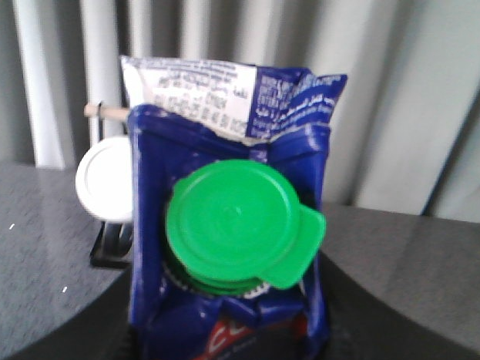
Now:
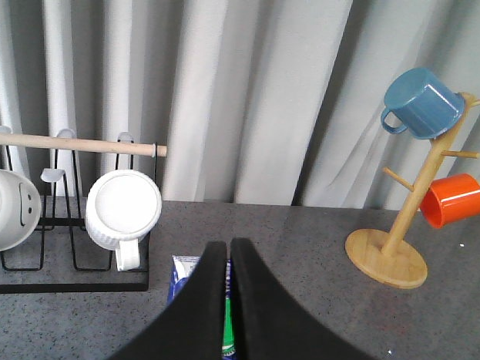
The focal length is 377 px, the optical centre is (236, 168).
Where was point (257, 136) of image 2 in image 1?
[391, 134]
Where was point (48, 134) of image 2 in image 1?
hidden
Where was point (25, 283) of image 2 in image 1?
hidden
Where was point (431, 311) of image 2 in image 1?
out of view
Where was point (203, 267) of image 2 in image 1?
on the gripper
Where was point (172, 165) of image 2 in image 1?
hidden
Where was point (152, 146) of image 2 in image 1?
hidden
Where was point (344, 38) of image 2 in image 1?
out of view
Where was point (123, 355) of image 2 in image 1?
on the gripper
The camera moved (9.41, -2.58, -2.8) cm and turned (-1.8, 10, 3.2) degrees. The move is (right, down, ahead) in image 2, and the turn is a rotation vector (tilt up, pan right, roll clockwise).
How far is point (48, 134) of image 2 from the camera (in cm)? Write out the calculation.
In image 1: hidden, so can't triangulate
Depth by eye ≈ 58.4 cm
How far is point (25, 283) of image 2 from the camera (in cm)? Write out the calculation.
In image 1: hidden, so can't triangulate
Depth by eye ≈ 45.7 cm
